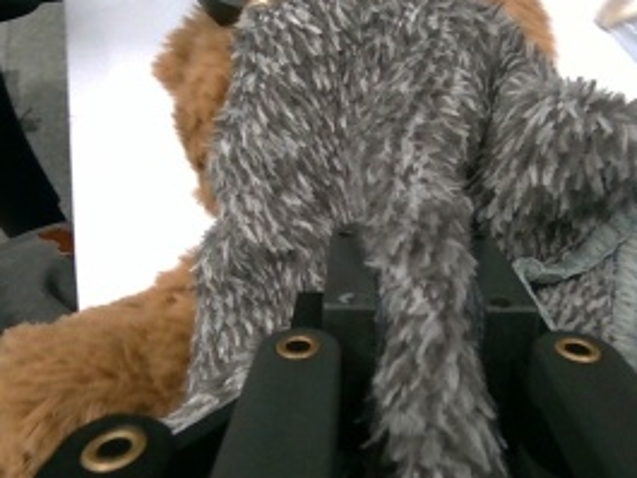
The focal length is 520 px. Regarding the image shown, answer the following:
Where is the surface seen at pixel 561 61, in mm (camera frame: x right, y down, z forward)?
(132, -97, 272)

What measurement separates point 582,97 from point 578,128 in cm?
1.2

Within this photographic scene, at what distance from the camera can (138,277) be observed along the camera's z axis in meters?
0.245

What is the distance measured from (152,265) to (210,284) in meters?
0.139

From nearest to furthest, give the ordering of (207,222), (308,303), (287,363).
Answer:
(287,363) → (308,303) → (207,222)

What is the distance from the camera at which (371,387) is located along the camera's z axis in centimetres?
7.7

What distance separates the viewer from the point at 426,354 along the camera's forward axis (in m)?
0.074

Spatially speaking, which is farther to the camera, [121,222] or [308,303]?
[121,222]

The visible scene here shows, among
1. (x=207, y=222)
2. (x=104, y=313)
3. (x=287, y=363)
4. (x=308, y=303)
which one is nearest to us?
(x=287, y=363)

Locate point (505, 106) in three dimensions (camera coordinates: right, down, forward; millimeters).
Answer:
(41, -29, 111)

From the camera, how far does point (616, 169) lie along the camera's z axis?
9.1 cm

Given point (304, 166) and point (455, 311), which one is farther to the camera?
point (304, 166)

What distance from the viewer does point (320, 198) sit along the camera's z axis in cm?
11.9

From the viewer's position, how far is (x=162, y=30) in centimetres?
32.7

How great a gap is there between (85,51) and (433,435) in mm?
336

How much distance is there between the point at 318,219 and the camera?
11.7 cm

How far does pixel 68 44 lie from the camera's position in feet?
1.095

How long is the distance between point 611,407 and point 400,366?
0.091 feet

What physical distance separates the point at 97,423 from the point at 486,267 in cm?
6.0

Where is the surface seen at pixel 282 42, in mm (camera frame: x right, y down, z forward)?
(-9, -53, 139)

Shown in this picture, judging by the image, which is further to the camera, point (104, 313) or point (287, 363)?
point (104, 313)

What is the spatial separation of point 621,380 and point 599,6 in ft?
0.987

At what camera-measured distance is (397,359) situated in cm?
7.5
